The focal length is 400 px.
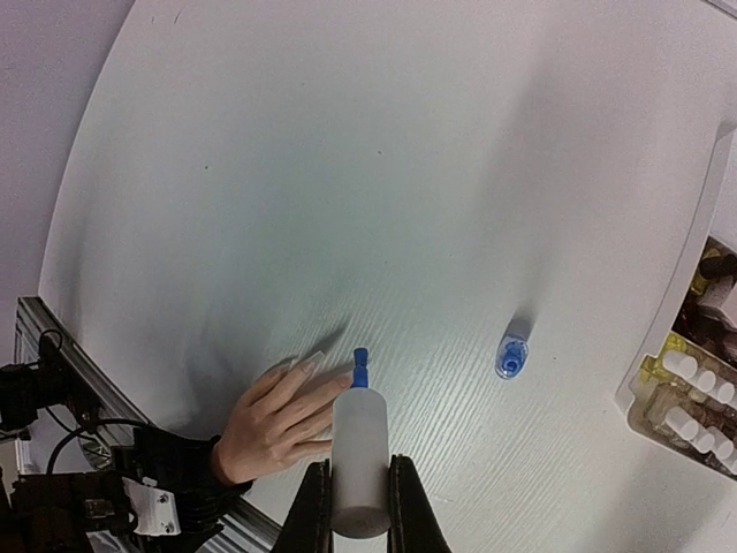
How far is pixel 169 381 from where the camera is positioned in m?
0.43

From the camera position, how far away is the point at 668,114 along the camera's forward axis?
251mm

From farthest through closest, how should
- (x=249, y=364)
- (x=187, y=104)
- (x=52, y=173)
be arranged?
(x=52, y=173) > (x=187, y=104) > (x=249, y=364)

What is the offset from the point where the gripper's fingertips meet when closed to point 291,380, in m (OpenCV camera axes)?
(-0.057, 0.036, 0.232)

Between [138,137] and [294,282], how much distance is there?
315 mm

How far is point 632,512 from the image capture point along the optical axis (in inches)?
10.28

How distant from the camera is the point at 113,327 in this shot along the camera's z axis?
47.2 centimetres

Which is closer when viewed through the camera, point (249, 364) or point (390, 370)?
point (390, 370)

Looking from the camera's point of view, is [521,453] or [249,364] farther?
[249,364]

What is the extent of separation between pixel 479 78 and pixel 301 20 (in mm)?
210

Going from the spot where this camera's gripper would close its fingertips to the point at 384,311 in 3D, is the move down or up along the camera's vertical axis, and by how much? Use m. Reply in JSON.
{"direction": "up", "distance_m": 0.022}

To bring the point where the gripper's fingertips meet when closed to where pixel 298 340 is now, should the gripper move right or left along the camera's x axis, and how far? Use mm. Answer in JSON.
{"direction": "left", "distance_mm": 58}

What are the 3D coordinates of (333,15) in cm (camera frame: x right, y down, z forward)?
(-2.8, -27.6, 35.5)

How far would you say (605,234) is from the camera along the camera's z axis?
27.7 cm

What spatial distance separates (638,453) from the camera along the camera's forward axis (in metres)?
0.26

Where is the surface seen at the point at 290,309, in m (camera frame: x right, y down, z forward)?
(-0.066, 0.030, 0.372)

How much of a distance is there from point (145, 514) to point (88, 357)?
0.36m

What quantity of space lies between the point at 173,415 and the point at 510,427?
0.39 m

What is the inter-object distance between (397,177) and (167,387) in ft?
1.19

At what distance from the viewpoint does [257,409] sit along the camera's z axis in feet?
1.13

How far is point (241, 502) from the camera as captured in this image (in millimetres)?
404

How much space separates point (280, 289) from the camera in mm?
376

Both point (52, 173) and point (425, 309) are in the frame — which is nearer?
point (425, 309)

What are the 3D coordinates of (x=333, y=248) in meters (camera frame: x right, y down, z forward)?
(-0.024, -0.026, 0.357)

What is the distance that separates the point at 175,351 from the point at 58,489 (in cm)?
22.0

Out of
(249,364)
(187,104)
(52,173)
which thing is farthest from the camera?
(52,173)

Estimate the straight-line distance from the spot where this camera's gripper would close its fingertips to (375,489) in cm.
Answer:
1.3
